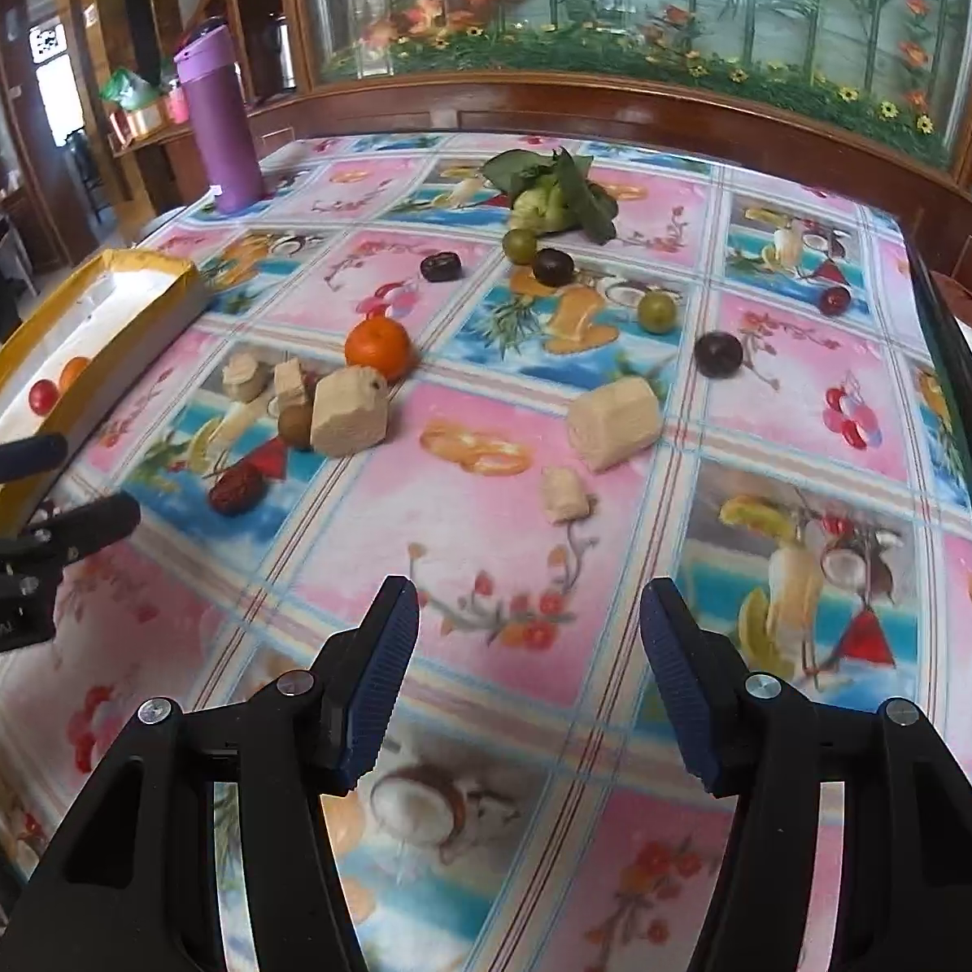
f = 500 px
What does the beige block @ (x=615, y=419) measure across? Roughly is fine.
4 cm

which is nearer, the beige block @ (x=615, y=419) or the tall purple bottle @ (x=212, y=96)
The beige block

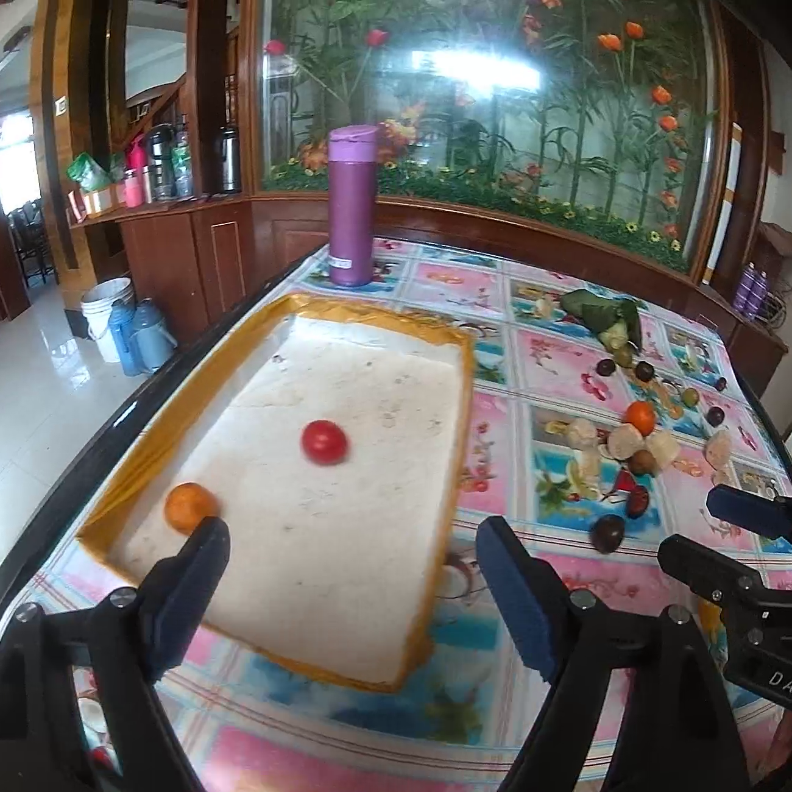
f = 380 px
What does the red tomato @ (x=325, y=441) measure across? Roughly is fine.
3 cm

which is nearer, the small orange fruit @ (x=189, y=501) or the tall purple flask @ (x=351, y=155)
The small orange fruit

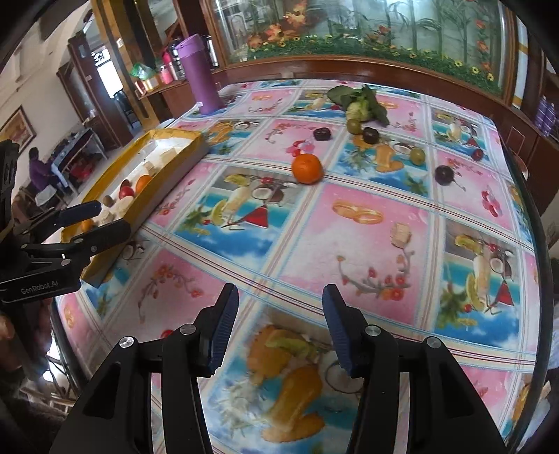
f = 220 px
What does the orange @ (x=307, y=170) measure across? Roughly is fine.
3 cm

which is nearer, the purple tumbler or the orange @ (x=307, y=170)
The orange

